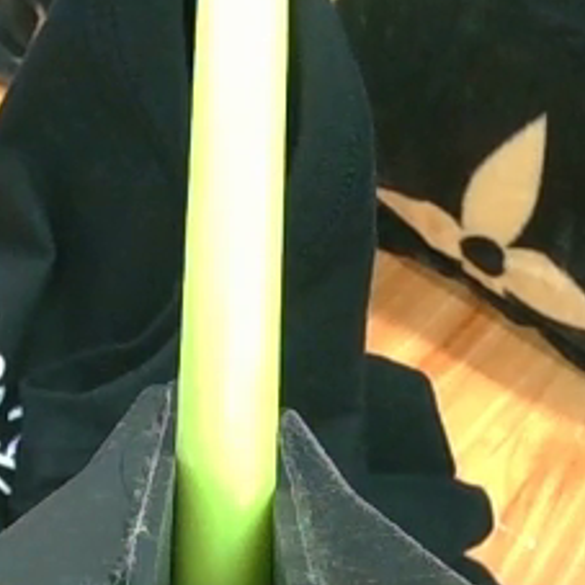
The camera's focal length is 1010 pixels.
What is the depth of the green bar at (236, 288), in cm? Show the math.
Real size ≈ 1.2 cm
Opposite edges: (184, 286), (282, 290)
Size in pixels = sqrt((282 - 184)^2 + (290 - 286)^2) = 98 px
Depth = focal length * real size / size in pixels = 1010 * 1.2 / 98 = 12.4 cm
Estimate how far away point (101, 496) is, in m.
0.101
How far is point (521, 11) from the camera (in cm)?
49.5
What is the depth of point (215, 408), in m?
0.114
